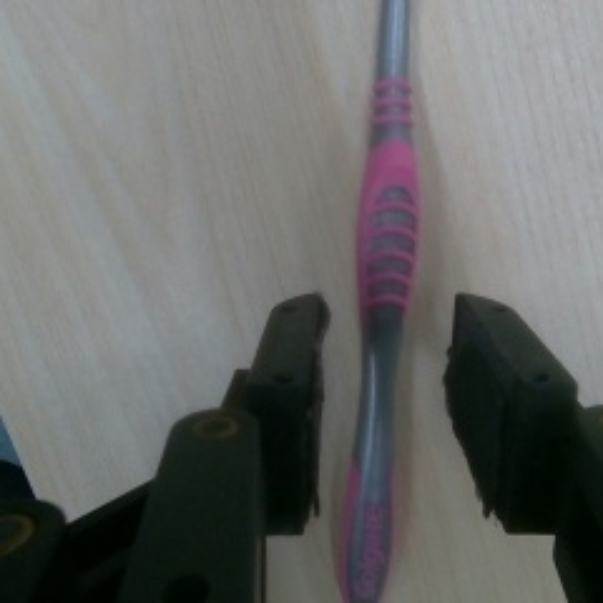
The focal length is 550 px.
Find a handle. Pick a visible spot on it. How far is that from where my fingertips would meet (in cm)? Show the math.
Where the fingertips would meet: at (381, 334), depth ≈ 11.2 cm
Handle: at (390, 237), depth ≈ 11.8 cm
Ahead = object depth - fingertip depth = 11.8 - 11.2 = 0.6 cm
Right of the fingertips ≈ 0.2 cm
Down from the fingertips ≈ -2.0 cm
Total distance = √(ahead² + right² + down²) = √(0.6² + 0.2² + (-2.0)²) = 2.1 cm
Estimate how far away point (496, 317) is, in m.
0.087
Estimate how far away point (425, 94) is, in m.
0.117
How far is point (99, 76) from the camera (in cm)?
12.3
